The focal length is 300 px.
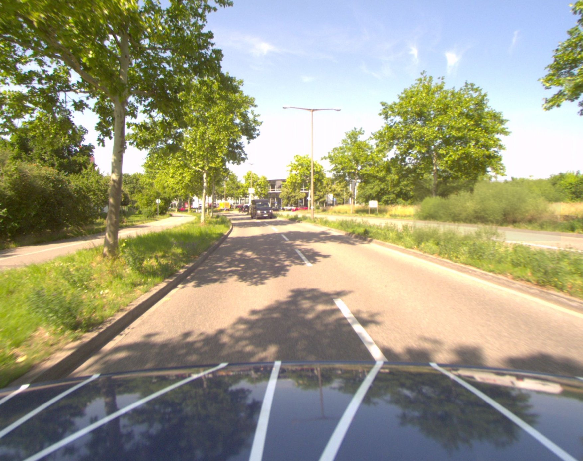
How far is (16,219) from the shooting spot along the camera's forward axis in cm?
1165

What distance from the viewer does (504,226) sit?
483 inches

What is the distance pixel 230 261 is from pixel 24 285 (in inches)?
200

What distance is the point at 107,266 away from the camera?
23.5ft

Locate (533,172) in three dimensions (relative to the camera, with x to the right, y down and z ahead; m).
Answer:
(51.97, -12.69, 66.98)

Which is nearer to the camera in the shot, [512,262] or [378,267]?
[512,262]

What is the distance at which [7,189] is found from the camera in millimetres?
11220

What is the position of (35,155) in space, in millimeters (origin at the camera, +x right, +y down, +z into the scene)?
(-19584, -5714, 21884)

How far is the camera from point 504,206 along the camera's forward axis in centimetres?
1211

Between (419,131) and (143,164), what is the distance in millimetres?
20138

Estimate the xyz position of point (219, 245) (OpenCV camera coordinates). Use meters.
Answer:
(-3.12, 0.61, 12.94)

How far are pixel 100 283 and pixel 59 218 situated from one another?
11.6 m

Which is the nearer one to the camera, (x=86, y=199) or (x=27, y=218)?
(x=27, y=218)

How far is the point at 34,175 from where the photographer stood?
39.8 ft

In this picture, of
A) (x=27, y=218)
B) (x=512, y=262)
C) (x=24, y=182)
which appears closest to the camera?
(x=512, y=262)

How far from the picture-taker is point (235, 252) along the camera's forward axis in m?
11.5

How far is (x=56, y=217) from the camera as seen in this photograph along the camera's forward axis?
1460 centimetres

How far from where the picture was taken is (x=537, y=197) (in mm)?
11088

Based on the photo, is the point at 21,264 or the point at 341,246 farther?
the point at 341,246

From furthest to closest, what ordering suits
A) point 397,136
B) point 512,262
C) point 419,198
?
point 419,198 > point 397,136 > point 512,262

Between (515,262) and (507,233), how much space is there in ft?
22.7

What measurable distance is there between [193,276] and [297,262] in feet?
10.1

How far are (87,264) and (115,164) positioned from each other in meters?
2.87
